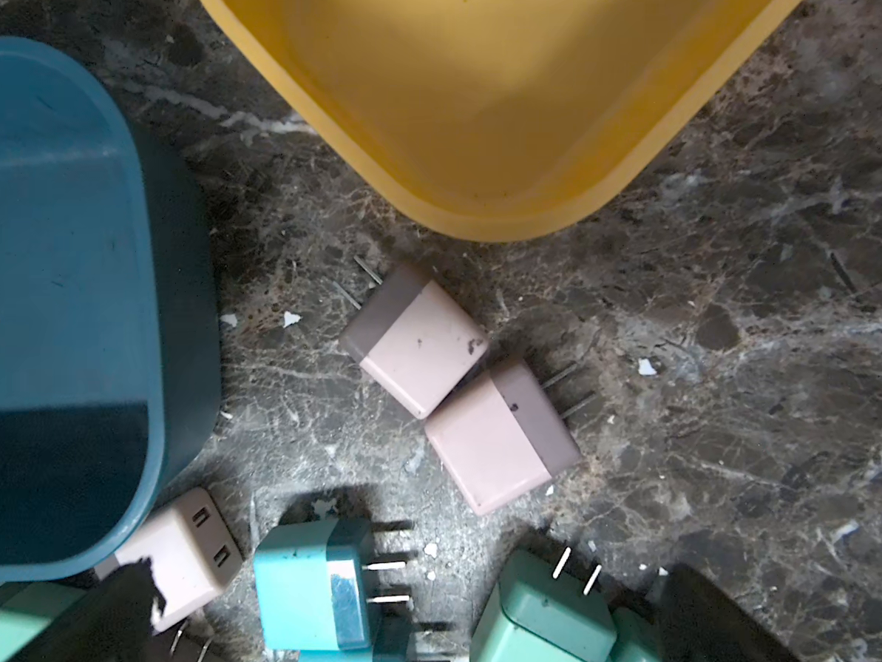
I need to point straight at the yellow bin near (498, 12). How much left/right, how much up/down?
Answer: right 3.8 cm, then up 9.4 cm
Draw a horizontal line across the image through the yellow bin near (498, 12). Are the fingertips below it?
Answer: yes
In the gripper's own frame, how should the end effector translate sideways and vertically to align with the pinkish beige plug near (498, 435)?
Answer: right 3.5 cm, then down 3.5 cm
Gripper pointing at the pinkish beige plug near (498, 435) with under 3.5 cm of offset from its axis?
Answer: no
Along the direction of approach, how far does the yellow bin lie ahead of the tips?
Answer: 16.5 cm
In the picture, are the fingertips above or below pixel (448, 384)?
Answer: below
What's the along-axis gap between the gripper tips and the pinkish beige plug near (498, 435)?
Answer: 8.0 cm
